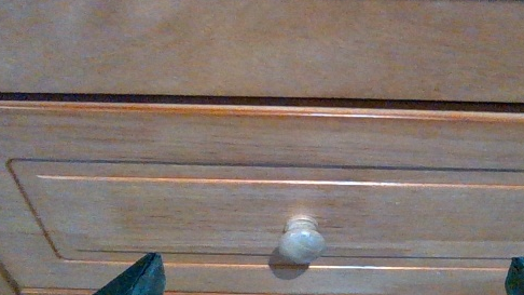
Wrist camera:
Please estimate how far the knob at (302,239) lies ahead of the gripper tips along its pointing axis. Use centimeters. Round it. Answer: 10
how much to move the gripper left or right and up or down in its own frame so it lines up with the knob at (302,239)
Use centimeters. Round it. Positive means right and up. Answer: (-1, -7)
